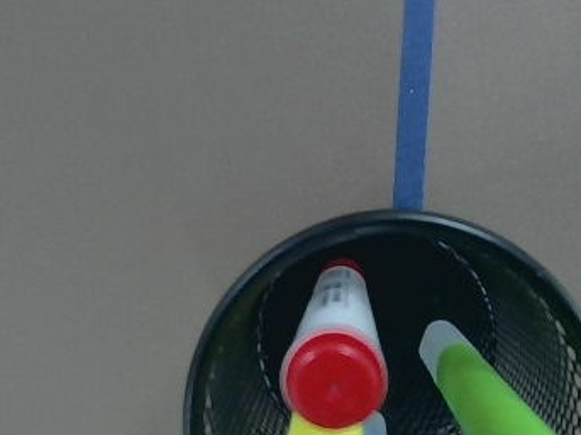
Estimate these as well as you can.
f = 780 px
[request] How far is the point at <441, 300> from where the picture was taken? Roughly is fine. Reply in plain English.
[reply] Measured from the camera, the point at <441, 300> is 10 in away.
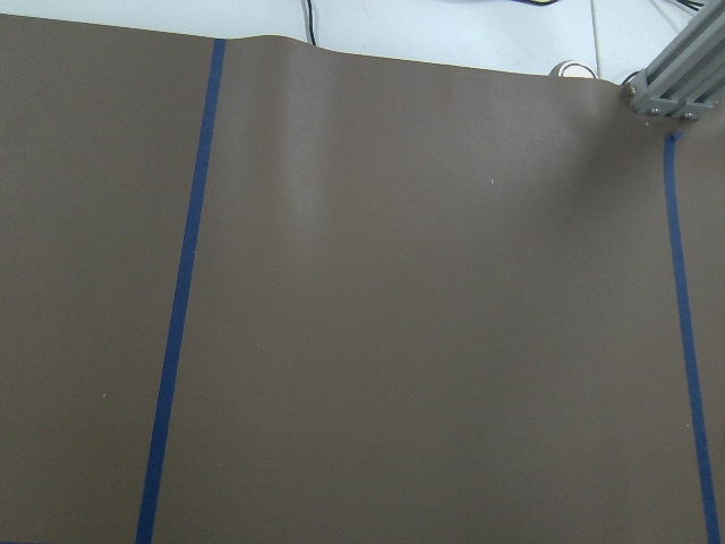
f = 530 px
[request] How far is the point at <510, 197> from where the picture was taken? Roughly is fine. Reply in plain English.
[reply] Measured from the camera, the point at <510, 197> is 17 in away.
